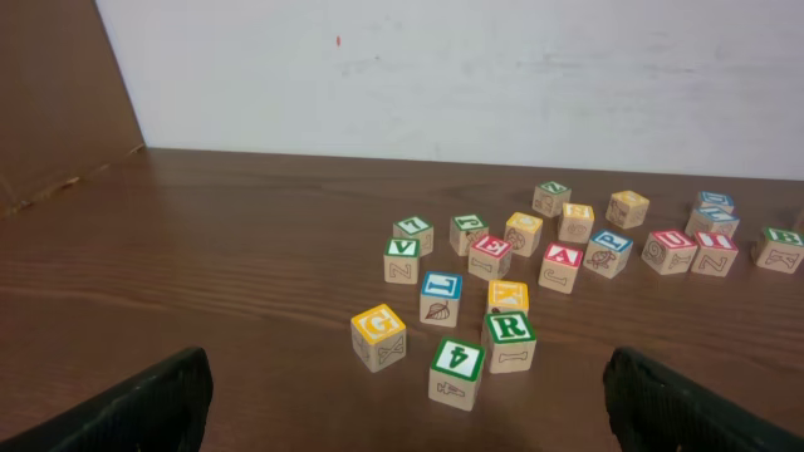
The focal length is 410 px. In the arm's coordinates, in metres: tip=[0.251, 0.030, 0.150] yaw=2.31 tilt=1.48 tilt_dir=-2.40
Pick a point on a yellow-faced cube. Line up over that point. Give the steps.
Yellow-faced cube: at (630, 205)
Where the gripper would land: below the picture
Offset right in the picture ≈ 0.245 m
Offset up in the picture ≈ 0.323 m
Picture right, in the arm's axes = (cos(yaw), sin(yaw)) = (cos(2.31), sin(2.31)) = (-0.674, 0.739)
Picture up, in the arm's axes = (-sin(yaw), cos(yaw)) = (-0.739, -0.674)
Move = offset right · picture right + offset up · picture up = 0.245 · (-0.674, 0.739) + 0.323 · (-0.739, -0.674) = (-0.404, -0.037) m
Goal = tip + move = (0.251, 0.030) + (-0.404, -0.037) = (-0.153, -0.007) m
Length of the move = √((-0.404)² + (-0.037)²) = 0.406 m
Lined up before moving (within 0.02 m)? 0.406 ≥ 0.02, so no
